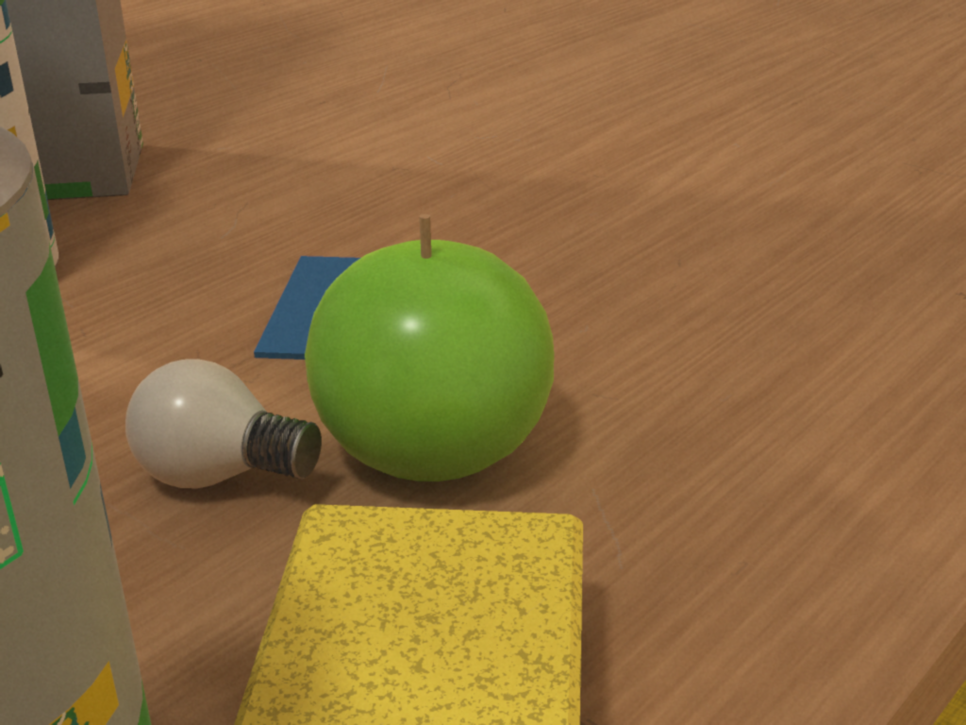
Query: Which has the larger distance to the camera, the point at (252, 0) or the bulb at (212, 429)? Tell me briefly.
Result: It's the point at (252, 0).
Query: Distance from the point at (453, 377) to the bulb at (212, 429) (metres)? No need to be exact. Tell me briefly.
Result: They're about 0.06m apart.
Query: Measure the point at (336, 523) to the point at (252, 0), straight line. Answer in metres. No need to be exact. Tell me briefly.
Result: roughly 0.51m
Query: What's the range from the camera to the point at (97, 543) (metres)? No need to be exact. Tell me briefly.
Result: The camera is 0.16m from the point at (97, 543).
Query: Checking: how far is the point at (453, 377) from my camera right now (metres)? No need to be exact. Tell me briefly.
Result: Roughly 0.28m from the viewpoint.
Query: How far would I have to move to get from the point at (97, 543) to the point at (595, 547) in a straight line (metres)? No need to be exact. Tell me briefly.
Result: Roughly 0.15m.
